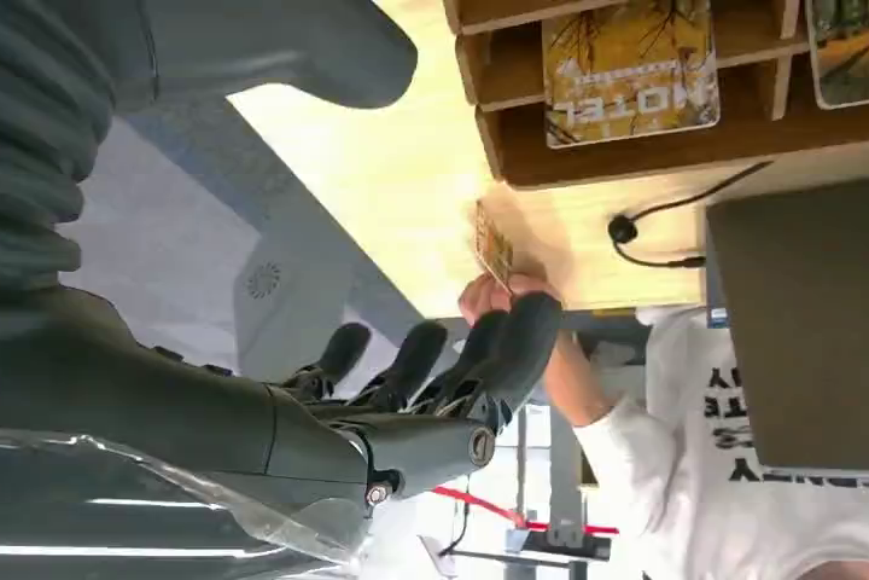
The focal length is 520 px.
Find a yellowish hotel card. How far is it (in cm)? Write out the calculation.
Pixel: (631, 68)
Edge pixels: (543, 80), (714, 59)
Span in the image = sqrt((714 - 543)**2 + (80 - 59)**2) = 172 px
Physical span ~ 5.1 cm
Depth = focal length * physical span / span in the image = 520 * 5.1 / 172 = 15.4 cm
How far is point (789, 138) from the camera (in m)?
0.17
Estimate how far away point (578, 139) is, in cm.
16.8
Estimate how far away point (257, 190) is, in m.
1.81
